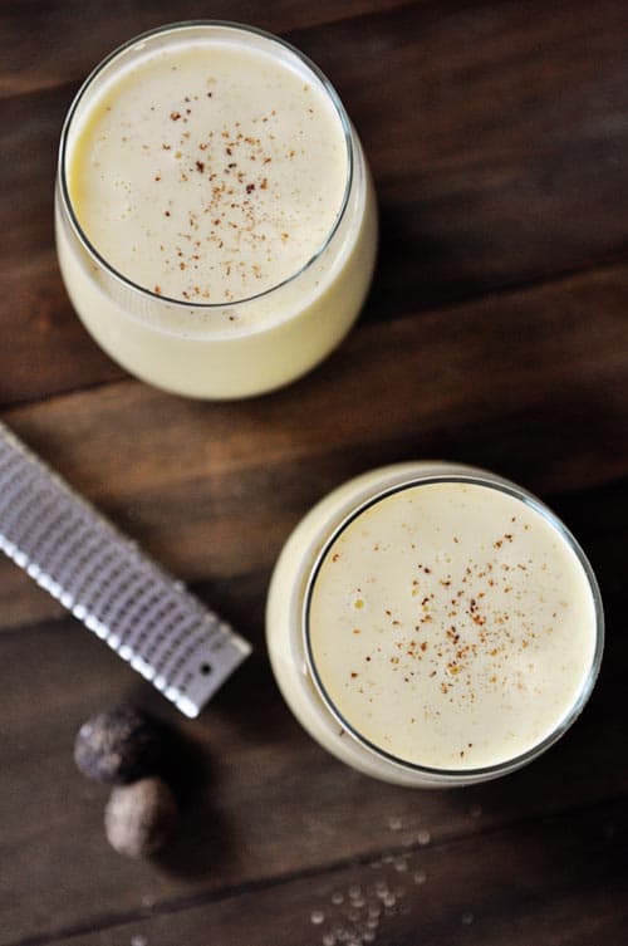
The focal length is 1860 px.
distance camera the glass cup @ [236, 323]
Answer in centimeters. 43.1 centimeters
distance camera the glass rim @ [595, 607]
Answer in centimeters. 44.0 centimeters
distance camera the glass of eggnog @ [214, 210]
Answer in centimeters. 43.3 centimeters
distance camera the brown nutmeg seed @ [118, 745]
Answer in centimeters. 48.0 centimeters
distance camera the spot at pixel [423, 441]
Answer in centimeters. 49.6 centimeters
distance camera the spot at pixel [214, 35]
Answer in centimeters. 43.9 centimeters
